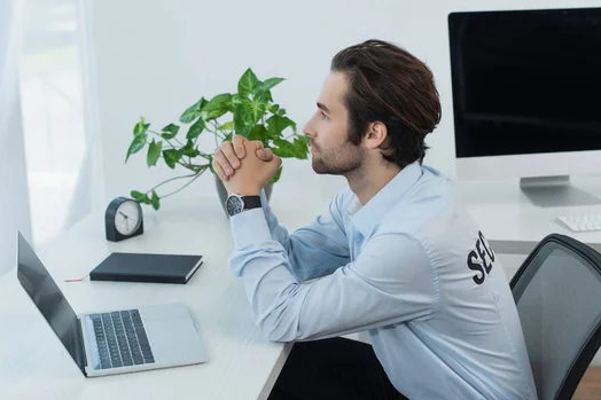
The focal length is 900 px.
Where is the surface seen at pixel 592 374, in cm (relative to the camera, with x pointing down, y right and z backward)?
(57, 96, -296)

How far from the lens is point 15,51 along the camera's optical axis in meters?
2.74

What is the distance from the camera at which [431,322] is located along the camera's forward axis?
1538 millimetres

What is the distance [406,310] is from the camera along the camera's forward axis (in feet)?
4.88

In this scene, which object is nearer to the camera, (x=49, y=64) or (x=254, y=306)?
(x=254, y=306)

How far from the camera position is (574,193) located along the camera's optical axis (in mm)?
2511

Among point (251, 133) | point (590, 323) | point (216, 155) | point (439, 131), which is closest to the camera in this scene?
point (590, 323)

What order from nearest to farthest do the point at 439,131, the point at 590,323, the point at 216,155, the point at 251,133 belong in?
the point at 590,323 < the point at 216,155 < the point at 251,133 < the point at 439,131

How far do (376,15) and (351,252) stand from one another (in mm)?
1229

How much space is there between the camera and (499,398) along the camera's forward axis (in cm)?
153

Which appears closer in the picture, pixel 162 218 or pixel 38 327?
pixel 38 327

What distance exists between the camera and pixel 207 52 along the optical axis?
2.93 m

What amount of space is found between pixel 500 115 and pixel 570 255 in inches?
33.2

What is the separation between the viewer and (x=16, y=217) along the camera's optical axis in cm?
282

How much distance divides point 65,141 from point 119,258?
3.90 ft

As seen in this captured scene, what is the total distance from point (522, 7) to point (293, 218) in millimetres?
1014

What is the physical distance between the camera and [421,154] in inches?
66.9

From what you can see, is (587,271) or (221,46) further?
(221,46)

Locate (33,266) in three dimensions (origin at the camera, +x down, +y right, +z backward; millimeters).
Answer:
(107, -429, -1440)

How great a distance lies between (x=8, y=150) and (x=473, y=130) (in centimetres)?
141

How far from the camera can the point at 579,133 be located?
7.82 ft

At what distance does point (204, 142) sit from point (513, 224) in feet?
3.85

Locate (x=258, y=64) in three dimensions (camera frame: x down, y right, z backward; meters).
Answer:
(-0.44, -0.14, -2.91)
